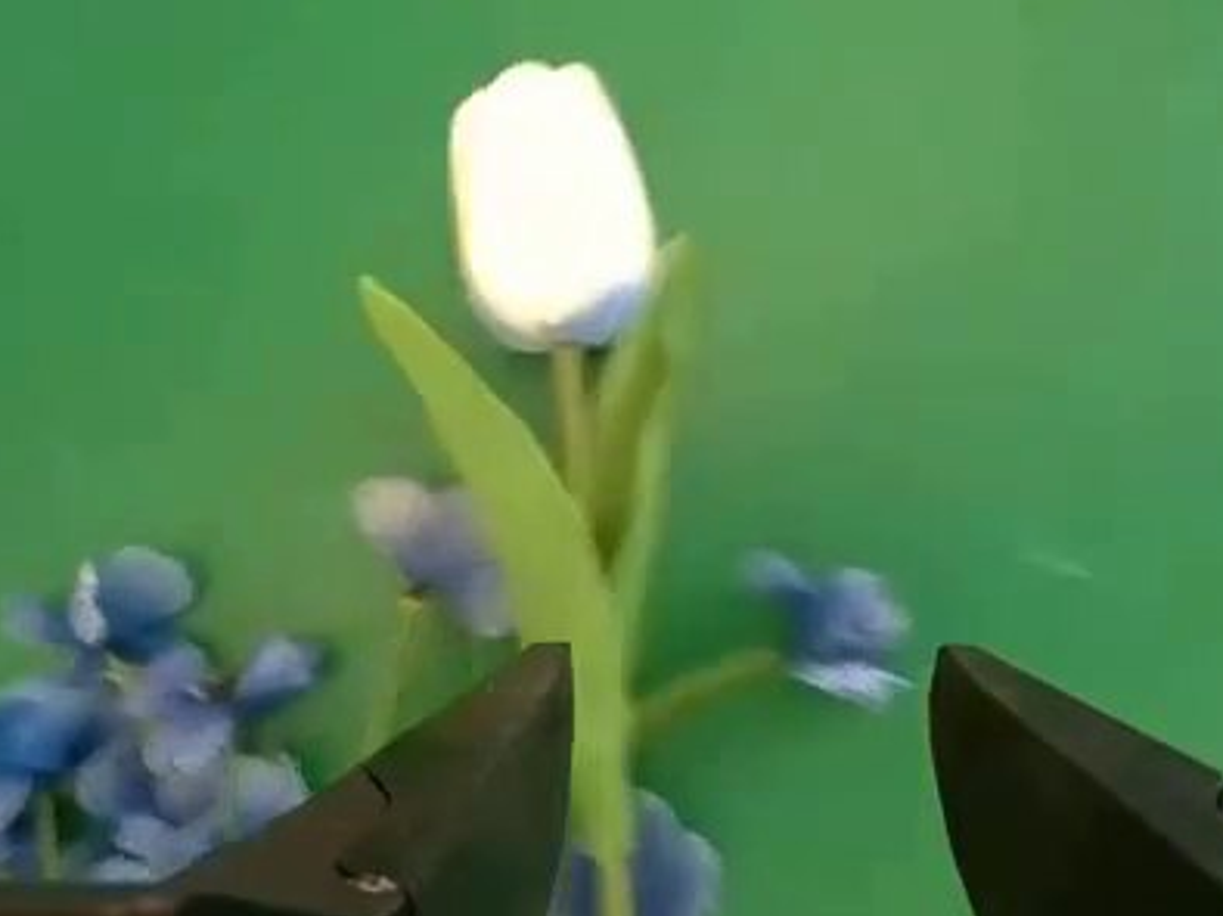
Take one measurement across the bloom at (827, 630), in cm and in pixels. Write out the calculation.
Actual size ≈ 2.1 cm
Endpoints: (817, 688), (838, 569)
Size in pixels = sqrt((838 - 817)^2 + (688 - 569)^2) = 121 px
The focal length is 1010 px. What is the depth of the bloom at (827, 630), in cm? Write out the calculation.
Depth = focal length * actual size / size in pixels = 1010 * 2.1 / 121 = 17.5 cm
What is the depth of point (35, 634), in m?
0.177
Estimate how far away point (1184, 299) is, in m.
0.175
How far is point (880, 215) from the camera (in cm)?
17.6
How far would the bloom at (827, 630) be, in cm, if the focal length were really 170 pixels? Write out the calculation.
Depth = focal length * actual size / size in pixels = 170 * 2.1 / 121 = 3.0 cm
